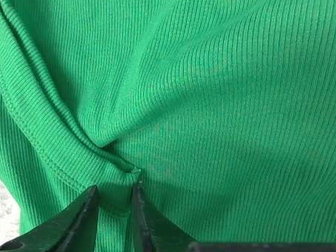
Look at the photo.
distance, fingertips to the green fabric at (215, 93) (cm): 7
